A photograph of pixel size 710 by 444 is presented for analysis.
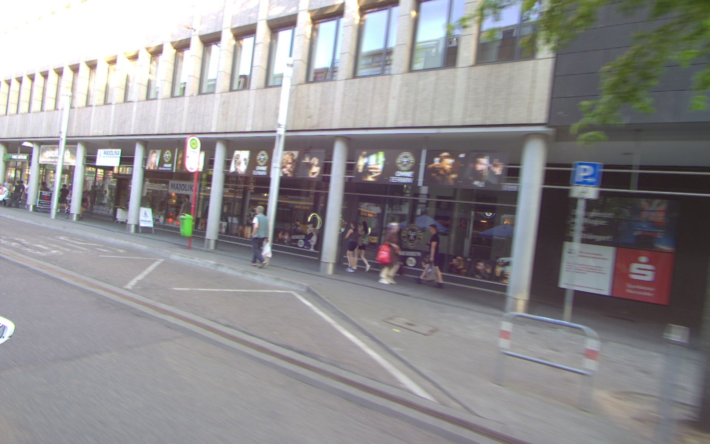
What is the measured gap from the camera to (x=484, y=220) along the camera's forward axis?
16.2 meters

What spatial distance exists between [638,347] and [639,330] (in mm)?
1918

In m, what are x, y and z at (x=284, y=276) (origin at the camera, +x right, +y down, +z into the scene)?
(-1.78, 1.06, 9.04)

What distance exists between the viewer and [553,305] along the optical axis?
10.1 metres

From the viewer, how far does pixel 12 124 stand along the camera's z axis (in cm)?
2154

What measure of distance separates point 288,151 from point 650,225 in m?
10.1

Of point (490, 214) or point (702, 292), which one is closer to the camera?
point (702, 292)

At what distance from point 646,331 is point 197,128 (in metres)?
14.4

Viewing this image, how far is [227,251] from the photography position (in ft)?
43.9

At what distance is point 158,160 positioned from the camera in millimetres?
14978

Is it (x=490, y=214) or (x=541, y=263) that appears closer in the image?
(x=541, y=263)

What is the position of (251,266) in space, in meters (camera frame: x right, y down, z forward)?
(-2.88, 0.92, 10.01)

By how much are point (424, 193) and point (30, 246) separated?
12.7 metres

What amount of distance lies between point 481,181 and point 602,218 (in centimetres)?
395

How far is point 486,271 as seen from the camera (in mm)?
11362

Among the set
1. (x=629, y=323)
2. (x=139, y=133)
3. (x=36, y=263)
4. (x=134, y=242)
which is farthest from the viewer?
(x=139, y=133)

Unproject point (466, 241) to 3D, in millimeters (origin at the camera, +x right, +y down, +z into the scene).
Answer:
(4716, 398, 15614)

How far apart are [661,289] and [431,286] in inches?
223

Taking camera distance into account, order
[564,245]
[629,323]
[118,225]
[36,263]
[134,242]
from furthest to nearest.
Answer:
[118,225], [134,242], [564,245], [629,323], [36,263]

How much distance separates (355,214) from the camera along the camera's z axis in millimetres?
13821

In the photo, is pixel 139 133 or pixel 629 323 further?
pixel 139 133

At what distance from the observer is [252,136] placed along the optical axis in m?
11.9

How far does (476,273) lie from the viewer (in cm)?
1158
